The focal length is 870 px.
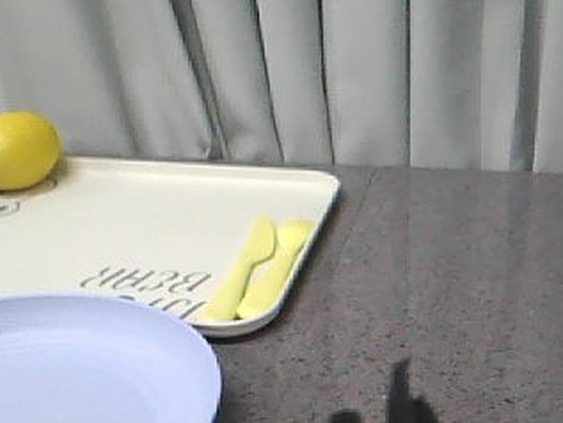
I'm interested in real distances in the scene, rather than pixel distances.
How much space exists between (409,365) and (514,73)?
33.7cm

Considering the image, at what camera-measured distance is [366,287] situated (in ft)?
1.94

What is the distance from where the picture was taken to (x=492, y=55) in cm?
73.8

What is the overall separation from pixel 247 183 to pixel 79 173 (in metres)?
0.16

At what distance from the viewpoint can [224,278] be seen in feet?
1.98

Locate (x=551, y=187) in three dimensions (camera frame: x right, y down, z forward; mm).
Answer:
(233, -21, 739)

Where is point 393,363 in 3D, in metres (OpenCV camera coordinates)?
(0.065, 0.088, 0.503)

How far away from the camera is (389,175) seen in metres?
0.78

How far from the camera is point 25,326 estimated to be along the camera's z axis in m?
0.54

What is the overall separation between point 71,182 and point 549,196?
41.5cm

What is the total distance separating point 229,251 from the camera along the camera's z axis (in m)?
0.65

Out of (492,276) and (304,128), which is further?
(304,128)

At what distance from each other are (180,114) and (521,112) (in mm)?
315

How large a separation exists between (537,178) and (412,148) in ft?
0.38

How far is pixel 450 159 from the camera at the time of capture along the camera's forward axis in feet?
2.60

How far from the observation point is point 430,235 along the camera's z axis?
66.3 cm

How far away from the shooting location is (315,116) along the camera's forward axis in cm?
80.7

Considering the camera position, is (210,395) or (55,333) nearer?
(210,395)

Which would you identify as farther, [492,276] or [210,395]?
[492,276]

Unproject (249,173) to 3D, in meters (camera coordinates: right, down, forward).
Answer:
(-0.028, -0.033, 0.773)

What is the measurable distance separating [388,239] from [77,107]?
1.190ft

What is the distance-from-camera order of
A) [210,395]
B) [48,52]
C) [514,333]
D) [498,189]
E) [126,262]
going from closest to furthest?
1. [210,395]
2. [514,333]
3. [126,262]
4. [498,189]
5. [48,52]

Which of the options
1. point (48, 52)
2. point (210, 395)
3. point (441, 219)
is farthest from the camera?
point (48, 52)
